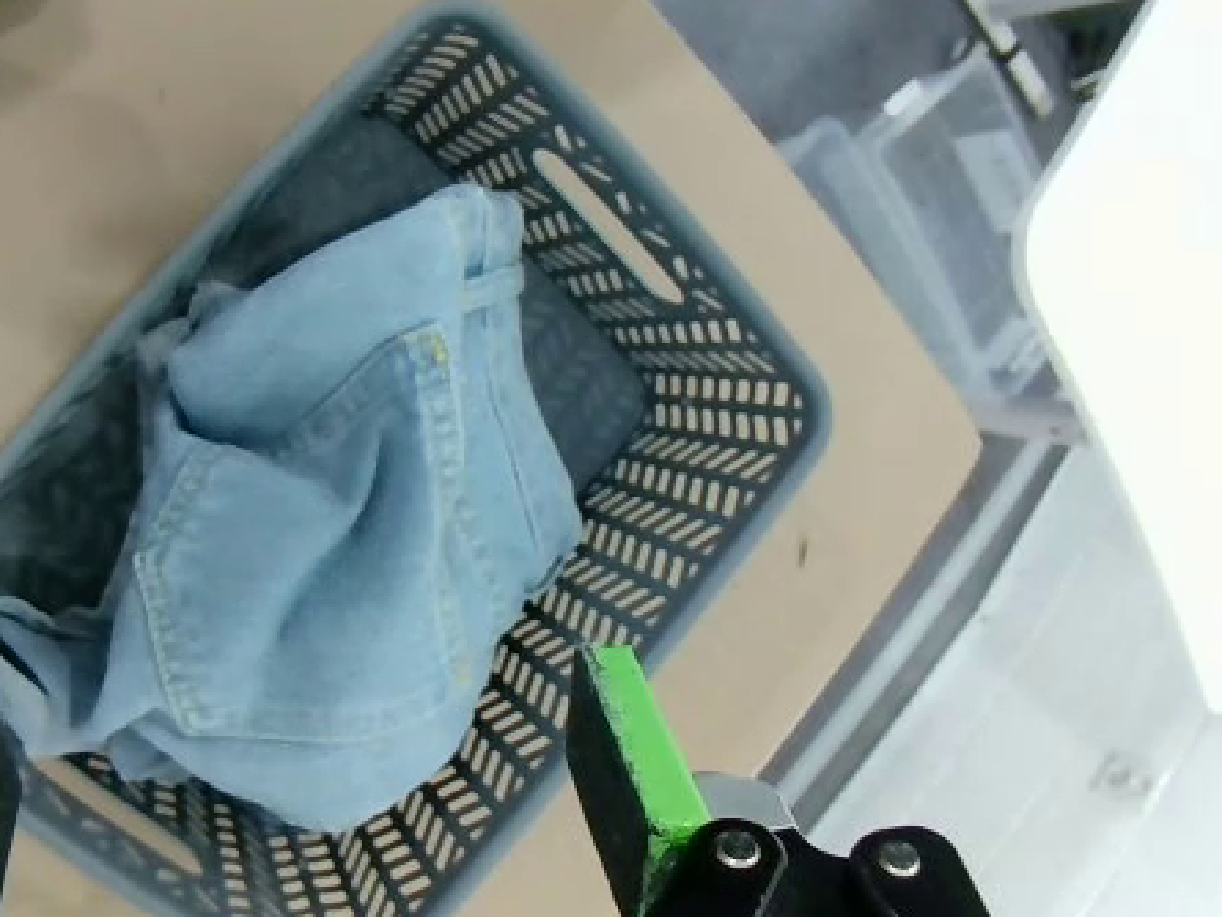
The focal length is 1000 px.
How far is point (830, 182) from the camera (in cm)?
141.2
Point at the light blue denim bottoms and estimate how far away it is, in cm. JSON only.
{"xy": [344, 536], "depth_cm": 30.9}
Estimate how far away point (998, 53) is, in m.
1.592
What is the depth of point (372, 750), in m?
0.317
